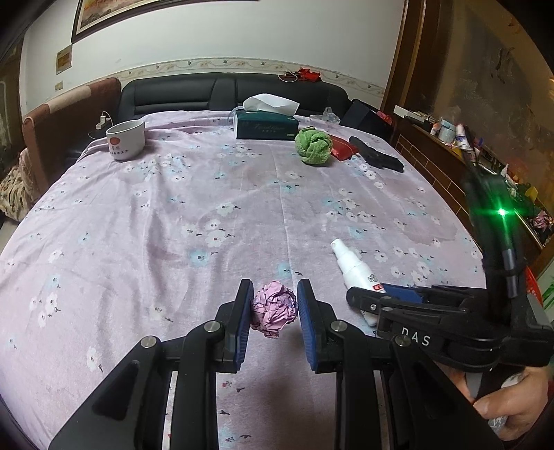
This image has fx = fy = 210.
pixel column 350, row 398 observed depth ... 43 mm.
Distance (pixel column 447, row 201, pixel column 350, row 398) ... 1007 mm.
sensor-to-pixel column 220, row 181 distance ... 314 mm.
distance between pixel column 270, row 196 and pixel column 369, row 168 ... 259 mm.
